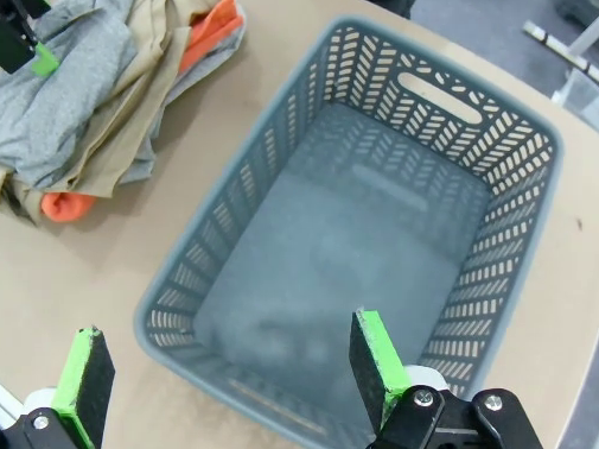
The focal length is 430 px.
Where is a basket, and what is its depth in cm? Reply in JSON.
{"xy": [396, 204], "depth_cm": 42.0}
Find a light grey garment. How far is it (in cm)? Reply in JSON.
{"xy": [25, 121], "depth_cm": 30.1}
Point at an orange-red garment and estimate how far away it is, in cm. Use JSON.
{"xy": [62, 207], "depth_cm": 33.1}
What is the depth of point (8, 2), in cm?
24.6
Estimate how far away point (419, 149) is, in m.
0.439
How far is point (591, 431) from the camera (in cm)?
115.7
